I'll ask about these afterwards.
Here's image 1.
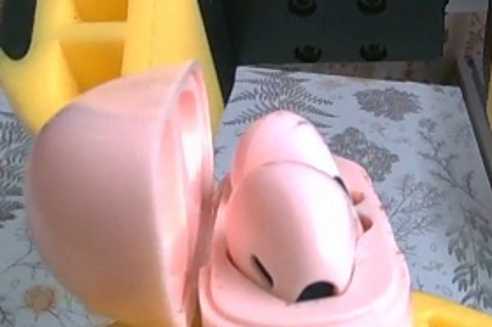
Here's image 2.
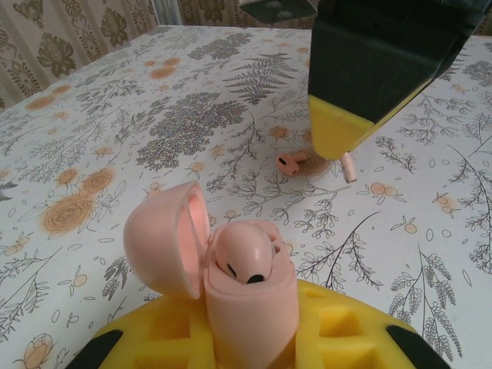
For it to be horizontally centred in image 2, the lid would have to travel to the right.
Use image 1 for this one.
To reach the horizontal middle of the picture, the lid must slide right.
